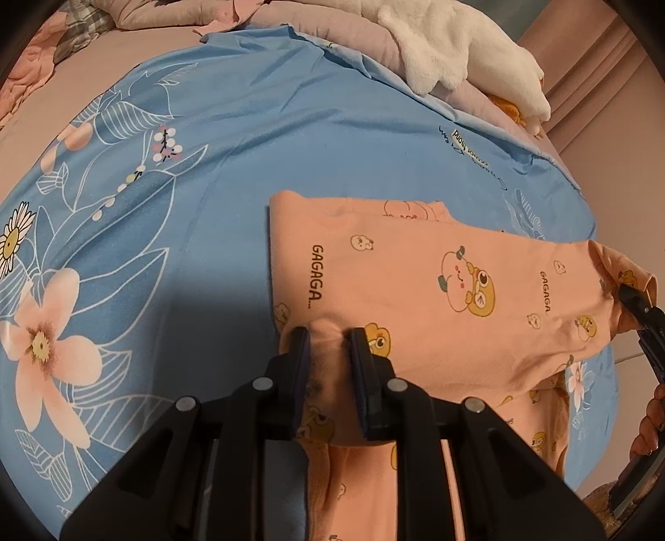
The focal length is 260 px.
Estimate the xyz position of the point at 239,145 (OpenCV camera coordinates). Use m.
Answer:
(-0.069, -0.093, 0.161)

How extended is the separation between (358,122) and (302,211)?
14.7 centimetres

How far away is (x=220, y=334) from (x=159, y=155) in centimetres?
13.7

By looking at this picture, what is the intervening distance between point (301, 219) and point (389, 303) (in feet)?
0.21

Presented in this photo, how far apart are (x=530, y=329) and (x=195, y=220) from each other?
0.23 m

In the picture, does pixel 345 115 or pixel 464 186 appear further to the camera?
pixel 464 186

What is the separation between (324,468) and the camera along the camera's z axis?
0.10 metres

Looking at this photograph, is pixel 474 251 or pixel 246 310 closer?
pixel 246 310

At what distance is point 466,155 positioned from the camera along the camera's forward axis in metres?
0.31

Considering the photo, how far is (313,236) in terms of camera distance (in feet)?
0.44

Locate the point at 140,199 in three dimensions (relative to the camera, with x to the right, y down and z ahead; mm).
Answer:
(-121, -46, 121)

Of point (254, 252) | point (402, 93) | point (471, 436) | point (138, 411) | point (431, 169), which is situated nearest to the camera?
point (471, 436)

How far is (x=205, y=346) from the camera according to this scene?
4.42 inches

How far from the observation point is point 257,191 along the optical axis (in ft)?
0.52

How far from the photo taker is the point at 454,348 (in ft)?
0.41

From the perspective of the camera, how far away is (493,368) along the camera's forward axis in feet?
0.43

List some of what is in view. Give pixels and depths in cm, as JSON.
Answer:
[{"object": "blue floral sheet", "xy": [258, 137], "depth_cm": 17.0}, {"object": "garment", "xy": [437, 275], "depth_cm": 14.3}]

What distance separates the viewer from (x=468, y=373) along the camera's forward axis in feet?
0.41
